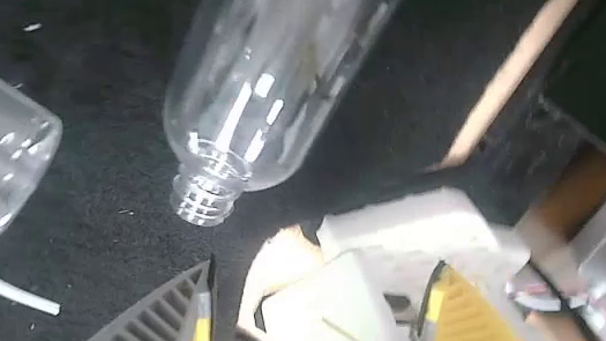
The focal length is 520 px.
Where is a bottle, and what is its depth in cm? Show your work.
Position in the image: (297, 6)
Opposite edges: (199, 8), (341, 94)
Apparent size = sqrt((341 - 199)^2 + (94 - 8)^2) = 166 px
True size: about 5.1 cm
Depth = focal length * true size / apparent size = 520 * 5.1 / 166 = 16.0 cm
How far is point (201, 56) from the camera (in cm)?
15.6
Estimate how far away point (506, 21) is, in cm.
16.3
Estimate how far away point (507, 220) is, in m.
0.215
